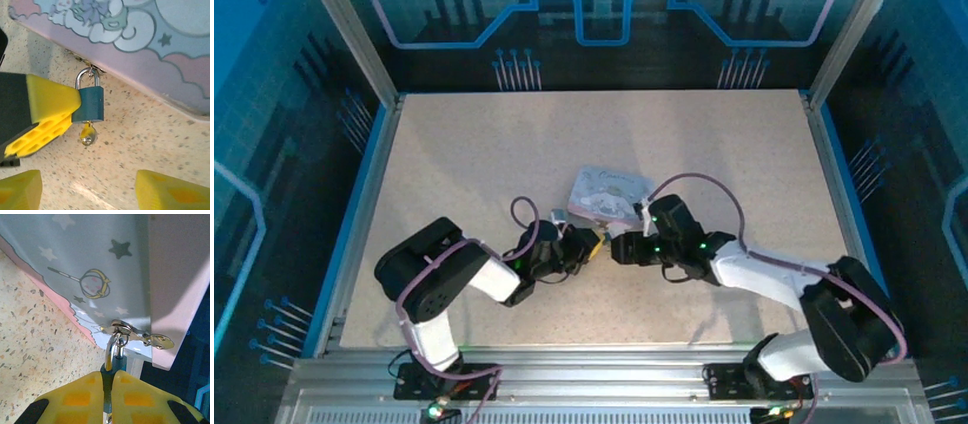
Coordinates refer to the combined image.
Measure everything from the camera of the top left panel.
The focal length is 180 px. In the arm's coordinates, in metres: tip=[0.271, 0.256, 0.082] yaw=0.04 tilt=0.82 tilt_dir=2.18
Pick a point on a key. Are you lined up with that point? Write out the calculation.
Key: at (87, 133)
Going straight down, the gripper lands at: (130, 166)
Gap right in the picture ≈ -0.015 m
Gap up in the picture ≈ 0.026 m
Picture right, in the arm's axes = (cos(yaw), sin(yaw)) = (cos(0.04), sin(0.04)) = (0.999, 0.040)
Picture up, in the arm's axes = (-sin(yaw), cos(yaw)) = (-0.040, 0.999)
Move = gap right × picture right + gap up × picture up = -0.015 × (0.999, 0.040) + 0.026 × (-0.040, 0.999) = (-0.016, 0.025) m
Goal = tip + move = (0.271, 0.256) + (-0.016, 0.025) = (0.255, 0.281) m
Length of the move = √((-0.016)² + 0.025²) = 0.030 m
Lined up (within 0.02 m)? 0.030 ≥ 0.02, so no
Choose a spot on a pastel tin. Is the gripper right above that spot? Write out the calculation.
Pastel tin: at (144, 46)
Going straight down, the gripper lands at: (130, 166)
Gap right in the picture ≈ 0.035 m
Gap up in the picture ≈ 0.061 m
Picture right, in the arm's axes = (cos(yaw), sin(yaw)) = (cos(0.04), sin(0.04)) = (0.999, 0.040)
Picture up, in the arm's axes = (-sin(yaw), cos(yaw)) = (-0.040, 0.999)
Move = gap right × picture right + gap up × picture up = 0.035 × (0.999, 0.040) + 0.061 × (-0.040, 0.999) = (0.033, 0.062) m
Goal = tip + move = (0.271, 0.256) + (0.033, 0.062) = (0.304, 0.318) m
Length of the move = √(0.033² + 0.062²) = 0.070 m
Lined up (within 0.02 m)? 0.070 ≥ 0.02, so no
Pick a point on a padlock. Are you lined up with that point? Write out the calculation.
Padlock: at (89, 103)
Going straight down, the gripper lands at: (130, 166)
Gap right in the picture ≈ -0.012 m
Gap up in the picture ≈ 0.047 m
Picture right, in the arm's axes = (cos(yaw), sin(yaw)) = (cos(0.04), sin(0.04)) = (0.999, 0.040)
Picture up, in the arm's axes = (-sin(yaw), cos(yaw)) = (-0.040, 0.999)
Move = gap right × picture right + gap up × picture up = -0.012 × (0.999, 0.040) + 0.047 × (-0.040, 0.999) = (-0.014, 0.046) m
Goal = tip + move = (0.271, 0.256) + (-0.014, 0.046) = (0.257, 0.302) m
Length of the move = √((-0.014)² + 0.046²) = 0.048 m
Lined up (within 0.02 m)? 0.048 ≥ 0.02, so no
